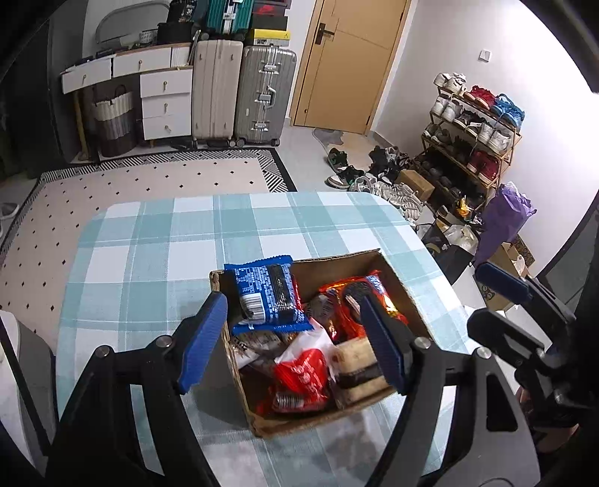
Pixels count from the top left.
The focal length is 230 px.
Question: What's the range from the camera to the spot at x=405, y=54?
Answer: 5.4 ft

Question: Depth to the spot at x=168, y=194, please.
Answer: 3.5 ft

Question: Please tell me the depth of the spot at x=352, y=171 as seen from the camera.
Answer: 4.5 ft

